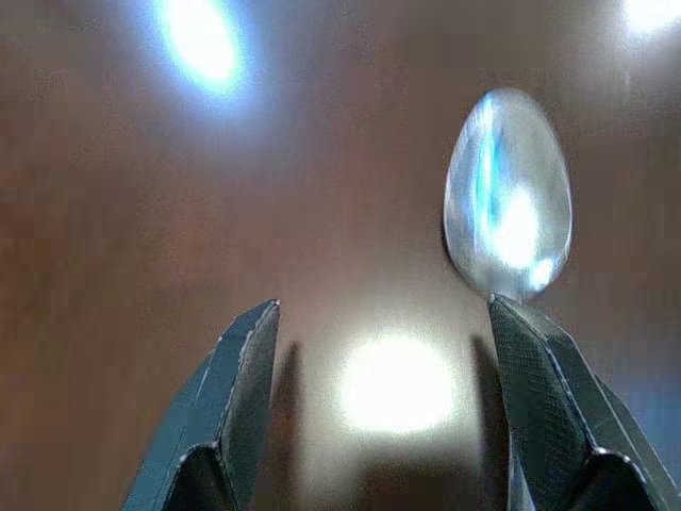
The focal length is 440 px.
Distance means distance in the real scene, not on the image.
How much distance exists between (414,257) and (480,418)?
4.9 centimetres

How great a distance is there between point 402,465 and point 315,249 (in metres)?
0.066

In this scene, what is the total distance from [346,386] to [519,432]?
0.049 m

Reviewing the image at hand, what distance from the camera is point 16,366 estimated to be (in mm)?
125

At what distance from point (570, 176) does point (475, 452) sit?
3.45 inches

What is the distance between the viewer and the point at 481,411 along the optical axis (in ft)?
0.380

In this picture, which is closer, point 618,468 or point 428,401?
point 618,468

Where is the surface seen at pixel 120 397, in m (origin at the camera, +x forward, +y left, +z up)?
(0.120, 0.063, -0.041)

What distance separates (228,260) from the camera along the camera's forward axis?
13.7 centimetres

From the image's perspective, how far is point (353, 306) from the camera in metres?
0.129

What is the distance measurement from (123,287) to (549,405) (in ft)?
0.400

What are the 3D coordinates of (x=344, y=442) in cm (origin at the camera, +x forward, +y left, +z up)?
(11.4, 0.0, -5.1)

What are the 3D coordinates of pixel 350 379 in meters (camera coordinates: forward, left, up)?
(0.121, -0.001, -0.036)

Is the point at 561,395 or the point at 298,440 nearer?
the point at 561,395

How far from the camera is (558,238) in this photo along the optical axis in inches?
4.72

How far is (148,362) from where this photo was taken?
0.124 meters

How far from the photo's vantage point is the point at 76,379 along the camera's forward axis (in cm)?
12.3

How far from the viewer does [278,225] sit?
141 mm

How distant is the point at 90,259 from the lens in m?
0.139

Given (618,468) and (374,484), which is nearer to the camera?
(618,468)
